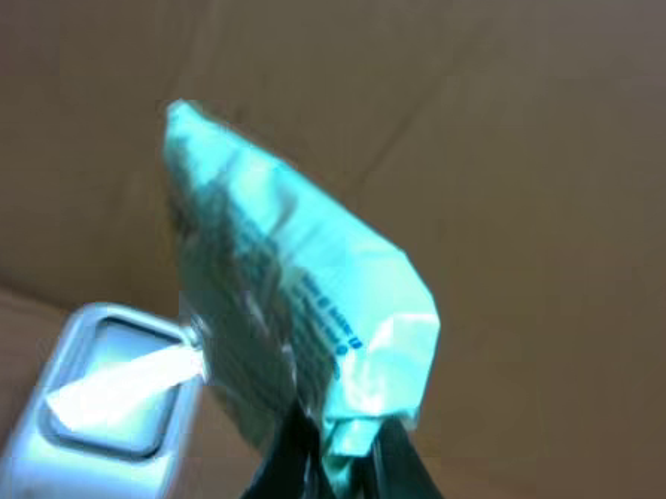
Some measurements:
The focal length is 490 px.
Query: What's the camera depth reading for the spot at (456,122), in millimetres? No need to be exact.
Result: 332
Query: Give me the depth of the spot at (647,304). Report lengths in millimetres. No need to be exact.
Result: 437
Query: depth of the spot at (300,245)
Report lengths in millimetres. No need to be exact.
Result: 89
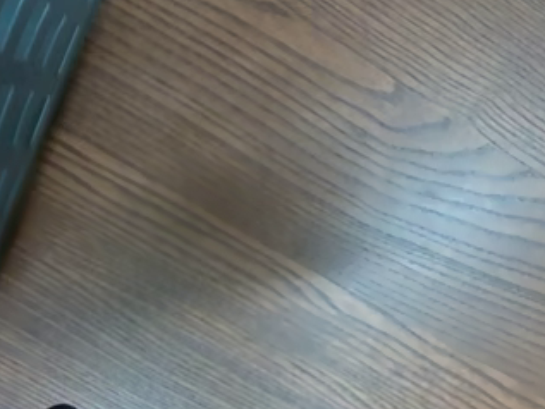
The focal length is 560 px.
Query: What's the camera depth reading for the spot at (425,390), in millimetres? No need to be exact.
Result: 336
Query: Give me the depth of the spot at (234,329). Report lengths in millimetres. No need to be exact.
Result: 340
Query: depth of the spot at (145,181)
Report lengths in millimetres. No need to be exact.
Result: 337
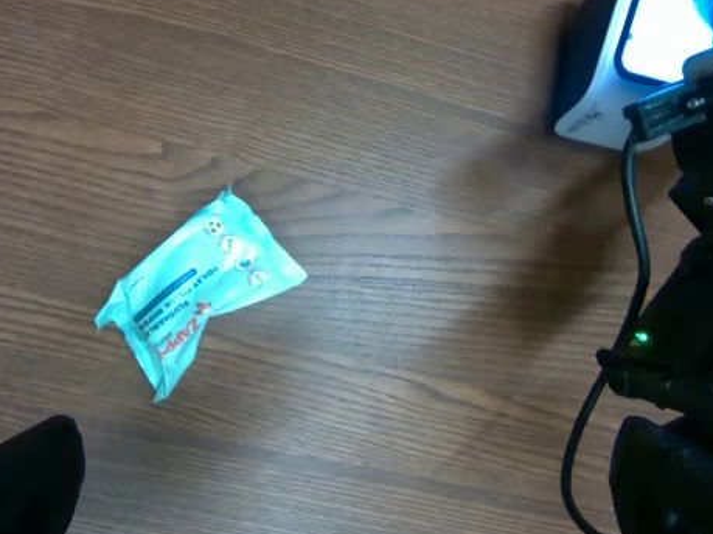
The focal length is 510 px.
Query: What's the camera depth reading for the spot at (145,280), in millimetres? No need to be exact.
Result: 320
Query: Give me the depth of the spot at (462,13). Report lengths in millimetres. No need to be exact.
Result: 406
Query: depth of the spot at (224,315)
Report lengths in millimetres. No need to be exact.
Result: 349
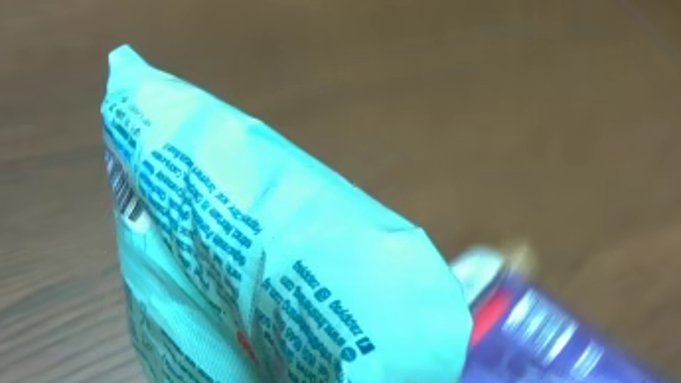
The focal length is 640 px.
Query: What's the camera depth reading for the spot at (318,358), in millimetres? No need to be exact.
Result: 81
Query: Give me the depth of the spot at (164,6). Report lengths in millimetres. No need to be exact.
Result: 530
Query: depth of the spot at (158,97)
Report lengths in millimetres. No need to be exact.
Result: 114
